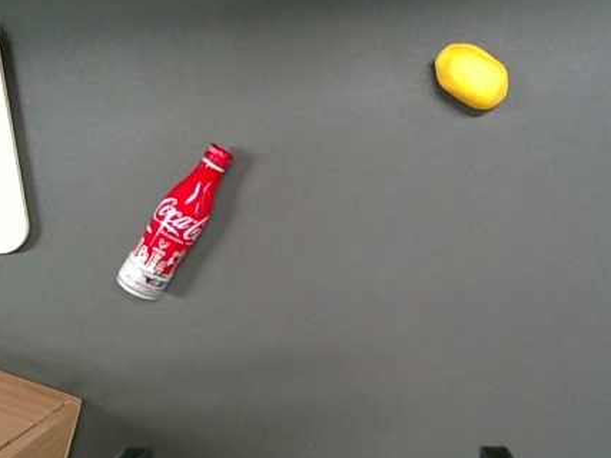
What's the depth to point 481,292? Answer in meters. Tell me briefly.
Point 481,292 appears at a camera distance of 0.628 m.

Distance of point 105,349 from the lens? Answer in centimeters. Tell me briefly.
The estimated depth of point 105,349 from the camera is 67.9 cm.

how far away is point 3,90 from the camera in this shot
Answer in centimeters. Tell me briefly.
The depth of point 3,90 is 65.6 cm.

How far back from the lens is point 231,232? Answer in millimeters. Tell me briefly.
Along the camera's viewing axis, point 231,232 is 650 mm out.

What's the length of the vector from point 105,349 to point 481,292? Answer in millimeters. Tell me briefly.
The vector from point 105,349 to point 481,292 has a length of 457 mm.

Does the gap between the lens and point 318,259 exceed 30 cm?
Yes.

